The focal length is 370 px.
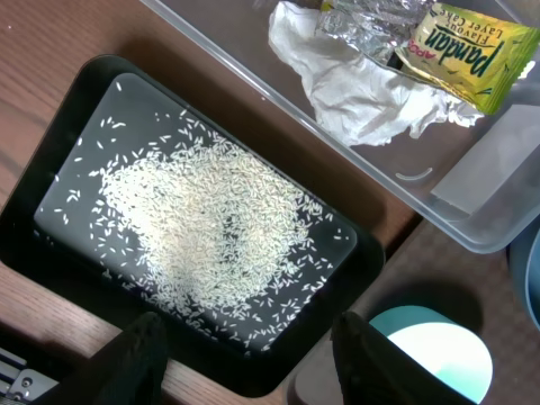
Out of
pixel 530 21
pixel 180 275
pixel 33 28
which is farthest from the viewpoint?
pixel 180 275

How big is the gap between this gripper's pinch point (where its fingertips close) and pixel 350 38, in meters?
0.210

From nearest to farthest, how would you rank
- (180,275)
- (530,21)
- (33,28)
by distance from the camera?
(530,21)
(33,28)
(180,275)

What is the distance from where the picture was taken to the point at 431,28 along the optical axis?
0.236 metres

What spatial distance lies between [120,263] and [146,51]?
182mm

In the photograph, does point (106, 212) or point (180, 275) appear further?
point (180, 275)

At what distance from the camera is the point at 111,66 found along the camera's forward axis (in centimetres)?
26.0

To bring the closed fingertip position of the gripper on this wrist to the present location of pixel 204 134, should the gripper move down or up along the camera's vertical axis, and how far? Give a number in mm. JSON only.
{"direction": "up", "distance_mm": 89}

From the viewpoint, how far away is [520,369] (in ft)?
1.289

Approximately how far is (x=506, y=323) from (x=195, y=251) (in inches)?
12.37

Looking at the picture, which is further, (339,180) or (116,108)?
(339,180)

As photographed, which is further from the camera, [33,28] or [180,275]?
[180,275]

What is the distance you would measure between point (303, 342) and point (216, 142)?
19.8cm

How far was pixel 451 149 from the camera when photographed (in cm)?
31.7

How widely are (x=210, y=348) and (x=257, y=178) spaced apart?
17.1 cm

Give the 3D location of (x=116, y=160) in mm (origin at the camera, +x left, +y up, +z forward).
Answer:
(126, 35, 292)

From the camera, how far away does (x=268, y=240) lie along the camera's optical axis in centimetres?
32.4

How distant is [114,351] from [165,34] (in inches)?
10.32

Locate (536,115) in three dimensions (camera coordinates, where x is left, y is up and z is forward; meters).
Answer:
(-0.189, 0.062, 0.272)

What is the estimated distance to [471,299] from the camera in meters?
0.362

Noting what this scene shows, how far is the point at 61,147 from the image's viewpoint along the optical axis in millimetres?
281

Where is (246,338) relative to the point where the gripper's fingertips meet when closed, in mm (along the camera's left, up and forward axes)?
(15, -98, 258)

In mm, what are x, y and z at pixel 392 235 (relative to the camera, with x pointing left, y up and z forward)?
(-110, -30, 339)

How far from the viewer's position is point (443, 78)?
23.1 cm

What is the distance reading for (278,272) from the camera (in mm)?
335

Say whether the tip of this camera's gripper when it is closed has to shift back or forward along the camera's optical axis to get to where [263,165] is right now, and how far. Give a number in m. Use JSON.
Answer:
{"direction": "forward", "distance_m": 0.210}

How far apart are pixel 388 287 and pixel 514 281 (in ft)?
0.352
